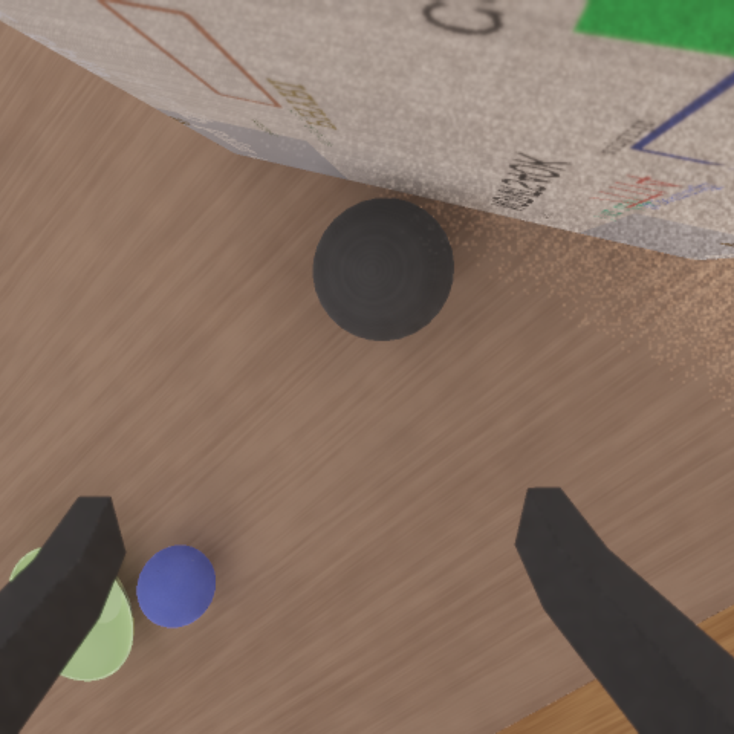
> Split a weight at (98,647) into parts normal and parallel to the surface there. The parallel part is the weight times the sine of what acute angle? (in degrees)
about 42°
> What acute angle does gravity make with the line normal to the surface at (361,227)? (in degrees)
about 36°
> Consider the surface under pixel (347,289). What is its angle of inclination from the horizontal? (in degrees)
about 25°
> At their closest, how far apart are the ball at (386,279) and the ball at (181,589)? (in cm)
about 14 centimeters
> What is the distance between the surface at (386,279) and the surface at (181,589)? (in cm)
about 18 centimeters
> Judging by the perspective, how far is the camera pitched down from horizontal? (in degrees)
about 77°
